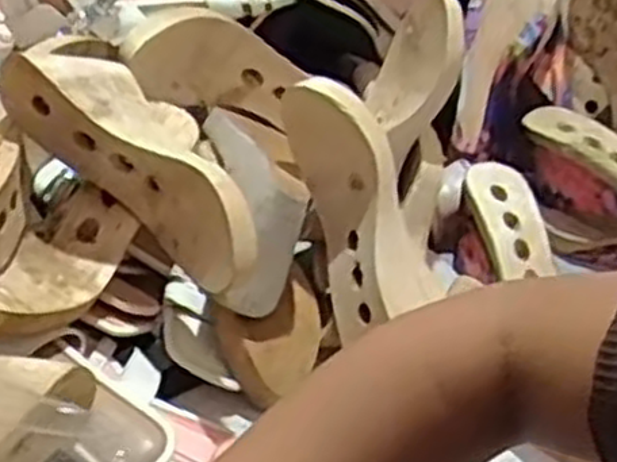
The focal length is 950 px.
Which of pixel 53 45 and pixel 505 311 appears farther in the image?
pixel 53 45

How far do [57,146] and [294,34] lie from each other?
308mm

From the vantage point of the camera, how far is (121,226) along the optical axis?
703 millimetres

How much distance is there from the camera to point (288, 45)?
0.929m

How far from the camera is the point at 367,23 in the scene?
2.926ft

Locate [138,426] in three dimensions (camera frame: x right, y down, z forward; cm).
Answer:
(-11.3, 13.1, 63.3)

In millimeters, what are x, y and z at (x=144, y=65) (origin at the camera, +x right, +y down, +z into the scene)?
(-127, -128, 741)

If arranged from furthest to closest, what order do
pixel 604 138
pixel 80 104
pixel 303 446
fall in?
1. pixel 604 138
2. pixel 80 104
3. pixel 303 446

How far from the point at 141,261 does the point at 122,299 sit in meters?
0.071

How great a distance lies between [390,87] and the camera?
795 mm

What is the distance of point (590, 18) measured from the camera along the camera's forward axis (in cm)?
87.7

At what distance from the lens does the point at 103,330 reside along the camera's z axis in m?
0.701

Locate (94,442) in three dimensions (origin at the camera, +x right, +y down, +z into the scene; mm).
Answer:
(-141, 139, 623)

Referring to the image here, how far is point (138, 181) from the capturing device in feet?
2.240

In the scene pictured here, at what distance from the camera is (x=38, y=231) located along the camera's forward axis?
0.701 metres

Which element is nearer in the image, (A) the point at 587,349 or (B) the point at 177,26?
(A) the point at 587,349

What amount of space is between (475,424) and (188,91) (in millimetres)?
509

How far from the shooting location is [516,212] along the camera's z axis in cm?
81.5

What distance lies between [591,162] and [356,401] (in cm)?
55.7

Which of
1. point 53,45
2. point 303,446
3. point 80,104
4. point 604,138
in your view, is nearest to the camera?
point 303,446

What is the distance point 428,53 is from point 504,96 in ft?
0.431

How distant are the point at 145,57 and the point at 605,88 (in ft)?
1.485

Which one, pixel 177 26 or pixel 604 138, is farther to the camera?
pixel 604 138
